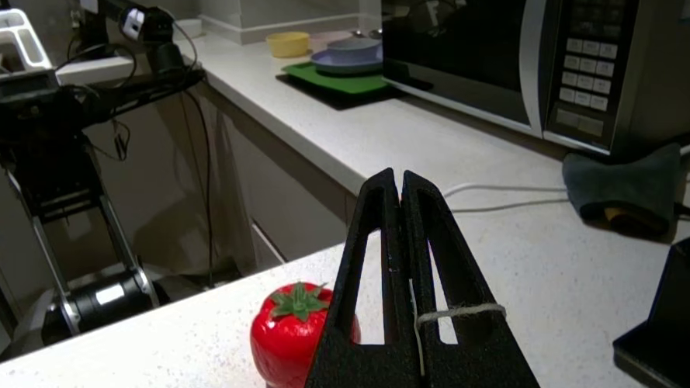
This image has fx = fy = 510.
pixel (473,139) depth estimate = 74 cm.
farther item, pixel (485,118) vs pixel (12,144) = Pixel (12,144).
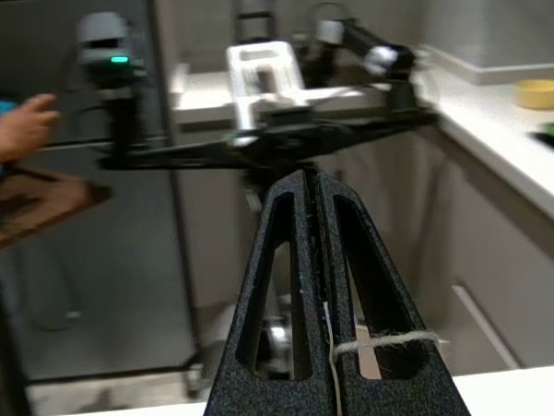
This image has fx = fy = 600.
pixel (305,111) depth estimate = 124 cm.
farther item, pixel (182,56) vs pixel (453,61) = Pixel (182,56).
